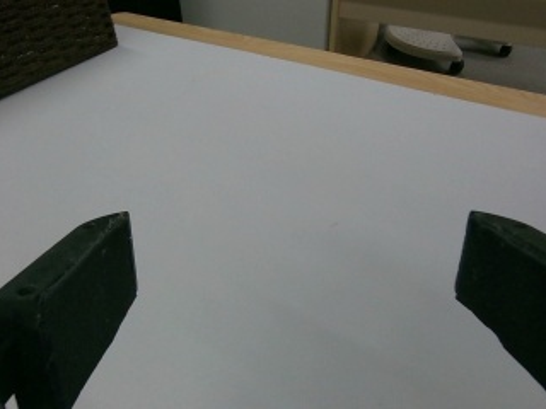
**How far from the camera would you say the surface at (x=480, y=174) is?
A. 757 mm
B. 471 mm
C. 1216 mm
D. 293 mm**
D. 293 mm

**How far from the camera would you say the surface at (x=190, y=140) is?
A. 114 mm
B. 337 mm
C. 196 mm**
B. 337 mm

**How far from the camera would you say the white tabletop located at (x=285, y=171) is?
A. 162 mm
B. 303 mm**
B. 303 mm

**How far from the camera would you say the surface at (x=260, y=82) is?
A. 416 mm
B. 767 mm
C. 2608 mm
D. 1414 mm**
A. 416 mm

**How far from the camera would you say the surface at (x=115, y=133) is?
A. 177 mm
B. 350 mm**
B. 350 mm

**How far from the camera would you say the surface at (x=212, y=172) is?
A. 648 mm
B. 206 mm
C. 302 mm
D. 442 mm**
C. 302 mm

